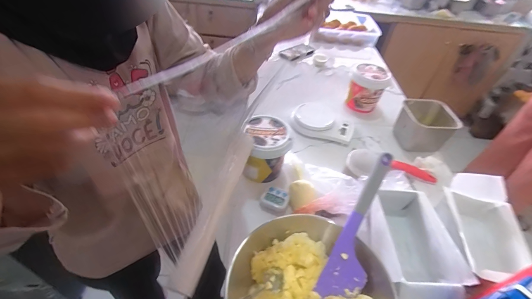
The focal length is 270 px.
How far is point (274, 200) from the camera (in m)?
0.633
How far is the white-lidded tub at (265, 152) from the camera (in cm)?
66.9
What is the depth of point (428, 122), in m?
0.762
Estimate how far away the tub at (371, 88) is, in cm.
92.1
